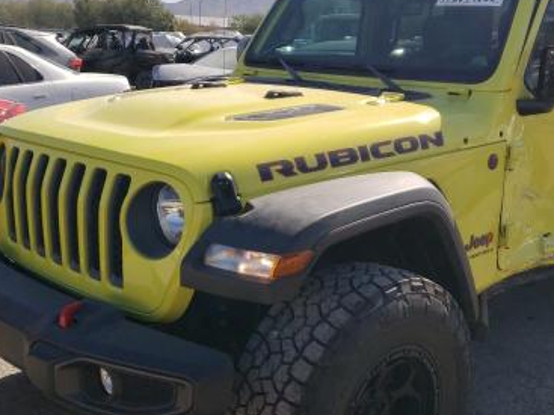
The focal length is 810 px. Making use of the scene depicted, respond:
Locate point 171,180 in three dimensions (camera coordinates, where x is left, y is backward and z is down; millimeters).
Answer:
(307, -2431, -79)

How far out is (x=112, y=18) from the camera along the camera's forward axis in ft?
177

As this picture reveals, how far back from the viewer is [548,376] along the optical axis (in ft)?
12.8

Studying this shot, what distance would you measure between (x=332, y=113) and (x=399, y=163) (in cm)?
32

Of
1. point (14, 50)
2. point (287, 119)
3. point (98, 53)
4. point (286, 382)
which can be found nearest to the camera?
point (286, 382)

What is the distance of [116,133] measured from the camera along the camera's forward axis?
2.80 metres

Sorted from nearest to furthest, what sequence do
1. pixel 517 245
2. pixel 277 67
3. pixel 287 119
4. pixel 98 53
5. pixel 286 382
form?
pixel 286 382, pixel 287 119, pixel 517 245, pixel 277 67, pixel 98 53

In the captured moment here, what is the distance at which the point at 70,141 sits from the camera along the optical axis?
2808mm

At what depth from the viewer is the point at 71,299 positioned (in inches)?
103

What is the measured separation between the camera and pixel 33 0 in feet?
212

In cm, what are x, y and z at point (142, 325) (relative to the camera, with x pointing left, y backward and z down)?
(41, -251, 36)

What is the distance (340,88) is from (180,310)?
1.47 meters

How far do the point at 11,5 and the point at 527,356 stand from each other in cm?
7044

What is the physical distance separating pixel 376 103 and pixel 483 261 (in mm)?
781

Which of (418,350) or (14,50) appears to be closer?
(418,350)

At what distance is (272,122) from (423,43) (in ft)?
3.49

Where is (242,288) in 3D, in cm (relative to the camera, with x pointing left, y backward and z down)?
(9, -222, 22)

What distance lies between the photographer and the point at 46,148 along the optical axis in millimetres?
2934

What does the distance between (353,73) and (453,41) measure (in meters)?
0.47

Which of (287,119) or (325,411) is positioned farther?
(287,119)

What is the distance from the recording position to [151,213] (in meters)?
2.56

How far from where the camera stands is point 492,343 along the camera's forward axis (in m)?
4.31
